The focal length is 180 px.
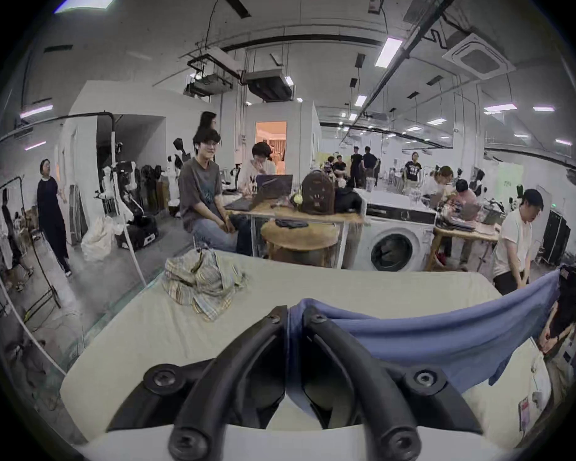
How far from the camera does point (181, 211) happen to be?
54.68 inches

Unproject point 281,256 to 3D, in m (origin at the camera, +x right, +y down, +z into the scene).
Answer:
(-0.063, 0.239, 1.617)

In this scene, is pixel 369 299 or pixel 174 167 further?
pixel 174 167

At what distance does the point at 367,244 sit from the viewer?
1200mm

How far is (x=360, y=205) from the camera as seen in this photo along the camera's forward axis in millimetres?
1184

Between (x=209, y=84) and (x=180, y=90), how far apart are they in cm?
94.3

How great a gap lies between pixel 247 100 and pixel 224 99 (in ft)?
2.811

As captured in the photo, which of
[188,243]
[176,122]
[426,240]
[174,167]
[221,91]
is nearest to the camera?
[426,240]

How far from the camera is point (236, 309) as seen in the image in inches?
23.67

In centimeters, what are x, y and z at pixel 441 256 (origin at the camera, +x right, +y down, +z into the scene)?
(193.1, 33.2, 166.9)

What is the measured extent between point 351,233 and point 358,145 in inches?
264.95

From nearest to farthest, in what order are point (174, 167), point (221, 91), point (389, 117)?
point (174, 167) < point (221, 91) < point (389, 117)

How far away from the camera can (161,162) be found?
3.505 metres

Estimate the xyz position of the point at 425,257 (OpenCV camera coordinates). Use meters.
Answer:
(1.141, 0.228, 1.166)

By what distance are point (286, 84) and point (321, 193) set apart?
4.990m

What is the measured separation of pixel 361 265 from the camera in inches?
50.11

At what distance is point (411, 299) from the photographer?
634mm

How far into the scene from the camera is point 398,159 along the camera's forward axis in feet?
20.283

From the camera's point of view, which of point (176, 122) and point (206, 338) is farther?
point (176, 122)

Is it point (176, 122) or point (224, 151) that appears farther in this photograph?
point (224, 151)

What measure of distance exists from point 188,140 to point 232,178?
2.280 metres

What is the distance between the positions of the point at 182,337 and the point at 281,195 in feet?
4.113

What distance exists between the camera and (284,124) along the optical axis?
5.271m
